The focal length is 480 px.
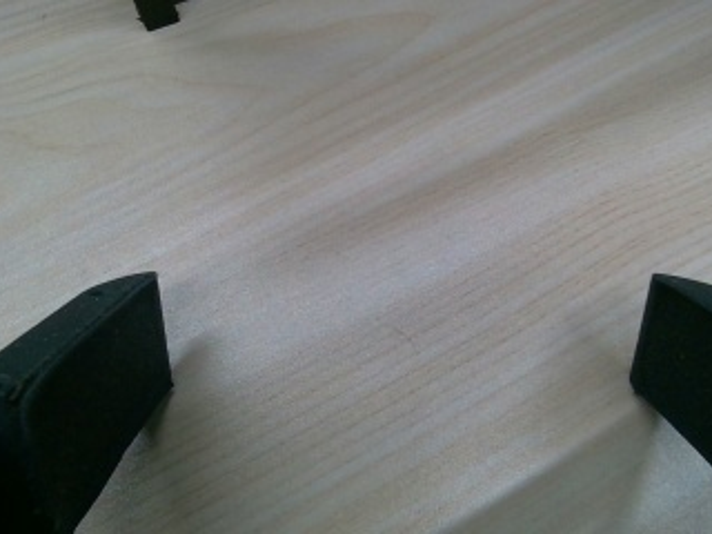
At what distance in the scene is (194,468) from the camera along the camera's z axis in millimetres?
92

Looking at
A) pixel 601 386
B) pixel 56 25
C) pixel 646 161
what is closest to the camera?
pixel 601 386

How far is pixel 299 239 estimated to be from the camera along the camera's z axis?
112 mm

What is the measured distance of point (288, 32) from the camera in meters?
0.14

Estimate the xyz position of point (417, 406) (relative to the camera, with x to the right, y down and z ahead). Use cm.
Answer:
(1.2, 2.8, 9.6)

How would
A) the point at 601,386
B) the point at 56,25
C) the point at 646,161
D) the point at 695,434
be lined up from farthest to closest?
the point at 56,25
the point at 646,161
the point at 601,386
the point at 695,434

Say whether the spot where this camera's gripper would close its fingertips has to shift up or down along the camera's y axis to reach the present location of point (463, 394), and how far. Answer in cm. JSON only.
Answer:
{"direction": "down", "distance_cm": 1.8}

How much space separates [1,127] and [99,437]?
10.3 cm

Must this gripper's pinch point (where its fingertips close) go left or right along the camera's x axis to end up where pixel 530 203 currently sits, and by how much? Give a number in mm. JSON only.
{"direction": "right", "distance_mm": 32}

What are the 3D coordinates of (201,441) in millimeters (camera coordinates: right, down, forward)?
(-30, 34, 94)

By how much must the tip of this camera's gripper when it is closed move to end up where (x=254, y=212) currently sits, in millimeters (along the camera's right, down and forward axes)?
(-34, -21, 2)

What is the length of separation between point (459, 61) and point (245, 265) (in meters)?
0.08

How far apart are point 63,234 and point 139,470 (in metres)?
0.06

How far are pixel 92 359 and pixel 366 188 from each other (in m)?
0.07

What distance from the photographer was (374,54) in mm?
137

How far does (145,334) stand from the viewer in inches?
3.10

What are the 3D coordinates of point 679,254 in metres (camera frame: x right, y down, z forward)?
(0.074, -0.003, 0.110)

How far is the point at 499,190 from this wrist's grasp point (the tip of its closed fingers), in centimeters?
3.7

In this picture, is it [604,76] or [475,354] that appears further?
[604,76]

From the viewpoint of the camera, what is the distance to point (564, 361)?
0.328 ft

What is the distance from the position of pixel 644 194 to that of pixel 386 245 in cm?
6.5

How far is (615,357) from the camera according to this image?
0.10m

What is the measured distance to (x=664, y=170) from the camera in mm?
119

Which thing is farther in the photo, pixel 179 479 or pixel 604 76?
pixel 604 76

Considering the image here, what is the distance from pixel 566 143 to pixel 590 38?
4.1 centimetres

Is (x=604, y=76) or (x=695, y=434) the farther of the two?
(x=604, y=76)

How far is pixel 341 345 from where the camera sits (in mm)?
101
